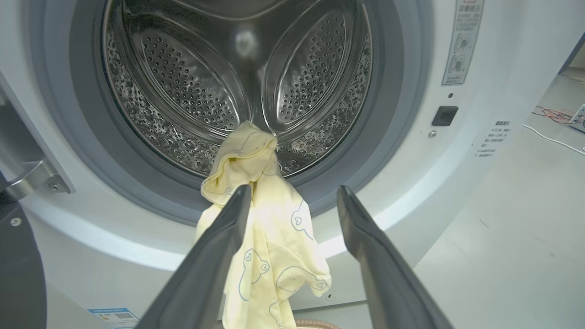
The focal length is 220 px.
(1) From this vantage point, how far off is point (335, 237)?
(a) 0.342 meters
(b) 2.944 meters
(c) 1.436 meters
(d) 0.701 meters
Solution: (a) 0.342 meters
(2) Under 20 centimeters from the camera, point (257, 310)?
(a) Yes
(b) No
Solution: (b) No
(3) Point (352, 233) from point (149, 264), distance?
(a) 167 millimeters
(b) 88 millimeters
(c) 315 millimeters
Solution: (c) 315 millimeters
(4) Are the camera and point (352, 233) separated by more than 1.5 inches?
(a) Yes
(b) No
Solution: (a) Yes
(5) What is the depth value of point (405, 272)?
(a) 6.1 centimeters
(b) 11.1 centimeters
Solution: (a) 6.1 centimeters
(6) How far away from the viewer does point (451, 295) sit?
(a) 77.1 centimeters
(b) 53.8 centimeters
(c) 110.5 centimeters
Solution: (b) 53.8 centimeters
